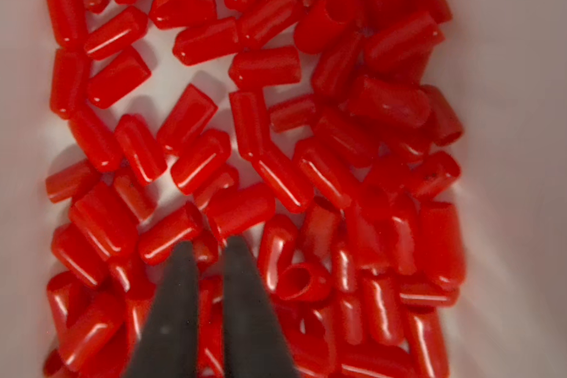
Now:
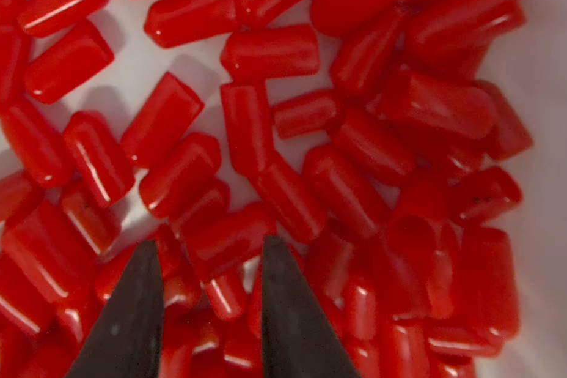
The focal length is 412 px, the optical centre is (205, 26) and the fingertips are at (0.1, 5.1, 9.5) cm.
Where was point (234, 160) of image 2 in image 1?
[241, 149]
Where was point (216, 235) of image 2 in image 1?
[229, 207]
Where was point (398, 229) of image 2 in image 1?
[367, 201]
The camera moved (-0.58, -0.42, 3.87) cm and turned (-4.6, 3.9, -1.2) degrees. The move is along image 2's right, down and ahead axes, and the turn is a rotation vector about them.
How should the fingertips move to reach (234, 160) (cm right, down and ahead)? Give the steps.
Match in image 1: (241, 149)
Lens distortion: small
Without the rotation = (241, 149) rotated by (4.6, -3.9, 1.2) degrees = (210, 114)
Disparity in y = 114 − 160 = -46 px
Pixels from centre = 114 − 26 = 88 px
Depth = (focal length × move down − pixels from centre × move ahead) / disparity = (412 × (-0.42) − 88 × 3.87) / (-46) = (-173.04 − 340.56) / (-46) = -513.6 / (-46) = 11.2 cm
Right of the camera ≈ 0.8 cm
Down from the camera ≈ 3.4 cm
From the fingertips = (right, down, depth) − fingertips = (0.8, 3.4, 11.2) − (0.1, 5.1, 9.5) = (0.7, -1.7, 1.7) cm
Between the fingers? no
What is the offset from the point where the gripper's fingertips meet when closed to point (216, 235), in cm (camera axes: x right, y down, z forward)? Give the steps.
Match in image 1: (229, 207)
Lens distortion: small
Without the rotation = (229, 207) rotated by (4.6, -3.9, 1.2) degrees = (197, 169)
Disparity in y = 169 − 235 = -66 px
Pixels from centre = 169 − 26 = 143 px
Depth = (focal length × move down − pixels from centre × move ahead) / disparity = (412 × (-0.42) − 143 × 3.87) / (-66) = (-173.04 − 553.41) / (-66) = -726.45 / (-66) = 11.0 cm
Right of the camera ≈ 0.3 cm
Down from the camera ≈ 5.2 cm
From the fingertips = (right, down, depth) − fingertips = (0.3, 5.2, 11.0) − (0.1, 5.1, 9.5) = (0.2, 0.1, 1.5) cm
Between the fingers? maybe
